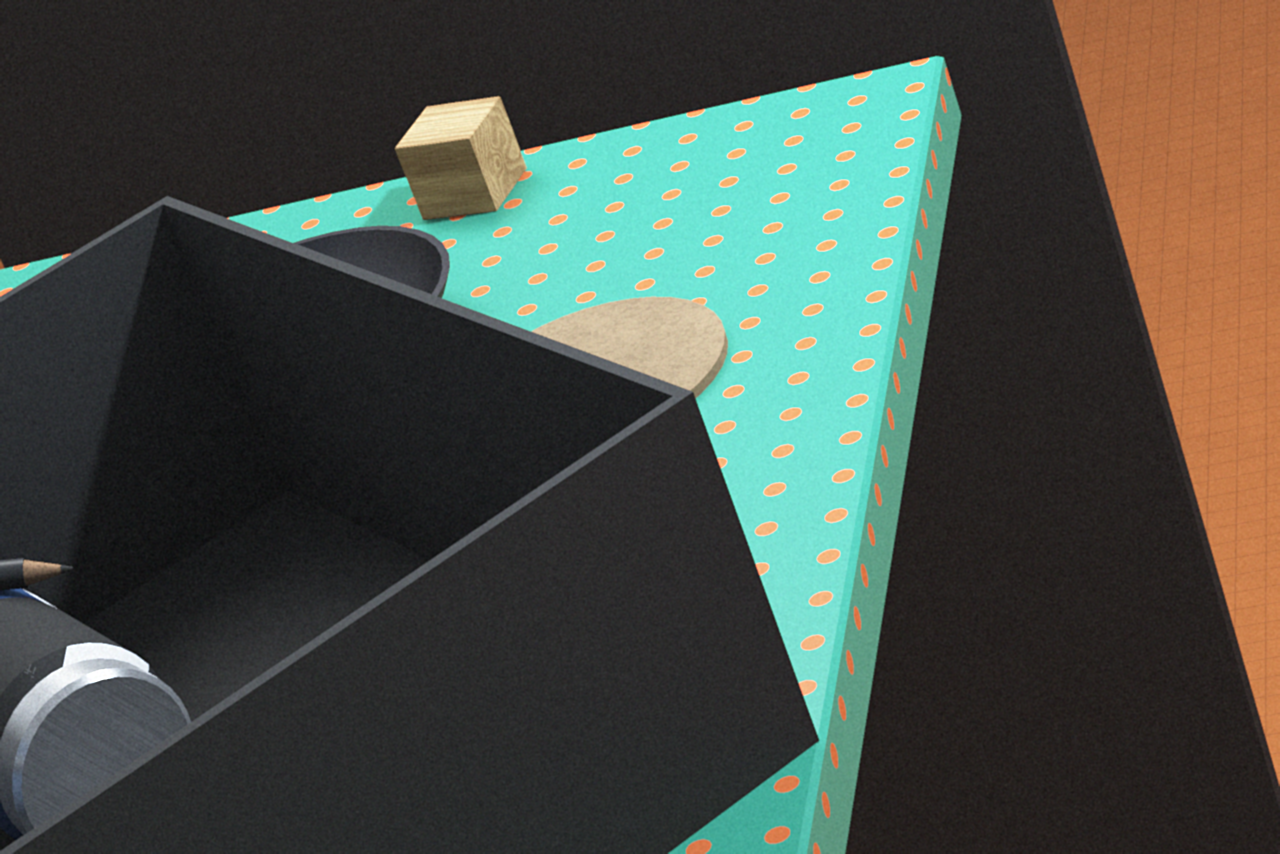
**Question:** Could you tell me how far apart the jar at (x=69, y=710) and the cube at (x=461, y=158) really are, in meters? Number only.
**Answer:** 0.4

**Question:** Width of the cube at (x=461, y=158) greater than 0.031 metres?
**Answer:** yes

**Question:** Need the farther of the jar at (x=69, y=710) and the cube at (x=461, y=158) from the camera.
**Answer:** cube

